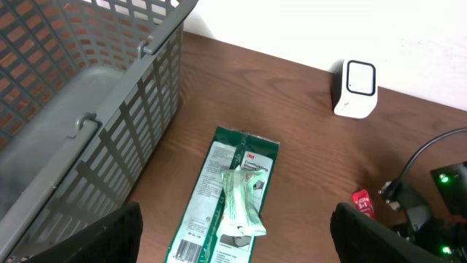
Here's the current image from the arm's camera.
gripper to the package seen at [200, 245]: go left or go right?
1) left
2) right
1

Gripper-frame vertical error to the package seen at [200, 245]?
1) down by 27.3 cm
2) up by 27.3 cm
1

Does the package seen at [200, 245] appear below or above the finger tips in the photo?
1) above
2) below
2

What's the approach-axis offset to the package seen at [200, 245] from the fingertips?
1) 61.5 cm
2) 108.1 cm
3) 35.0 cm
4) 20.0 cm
4

